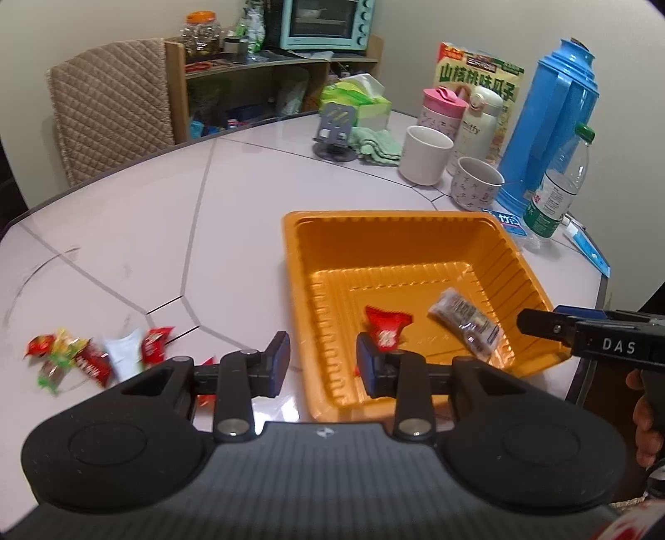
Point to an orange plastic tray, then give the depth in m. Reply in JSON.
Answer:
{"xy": [416, 233], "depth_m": 0.355}

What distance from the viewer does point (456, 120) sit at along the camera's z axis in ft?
1.682

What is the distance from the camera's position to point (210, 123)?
45.82 inches

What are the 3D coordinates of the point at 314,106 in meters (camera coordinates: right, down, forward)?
(-0.048, -0.680, 1.238)

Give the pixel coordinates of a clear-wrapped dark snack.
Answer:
[464, 322]

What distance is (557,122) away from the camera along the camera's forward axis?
1.153 feet

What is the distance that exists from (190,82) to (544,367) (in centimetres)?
147.1

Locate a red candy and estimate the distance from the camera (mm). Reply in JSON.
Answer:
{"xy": [387, 326], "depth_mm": 279}

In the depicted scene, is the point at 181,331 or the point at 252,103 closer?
the point at 181,331

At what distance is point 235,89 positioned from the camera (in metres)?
1.261

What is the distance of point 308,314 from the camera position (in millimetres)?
242

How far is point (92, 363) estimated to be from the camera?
0.228 m

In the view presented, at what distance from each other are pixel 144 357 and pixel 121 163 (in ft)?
3.296

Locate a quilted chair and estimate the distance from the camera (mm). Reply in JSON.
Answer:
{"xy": [110, 108], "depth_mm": 780}

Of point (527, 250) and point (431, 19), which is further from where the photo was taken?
point (431, 19)

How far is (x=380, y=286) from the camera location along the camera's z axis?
35.5 cm

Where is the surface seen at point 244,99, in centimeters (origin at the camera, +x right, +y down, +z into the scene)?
(-38.7, -78.1, 130.7)

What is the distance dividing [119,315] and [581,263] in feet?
2.422

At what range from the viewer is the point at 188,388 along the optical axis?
81 millimetres

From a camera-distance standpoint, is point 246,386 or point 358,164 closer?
point 246,386

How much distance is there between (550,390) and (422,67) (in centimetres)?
128.7
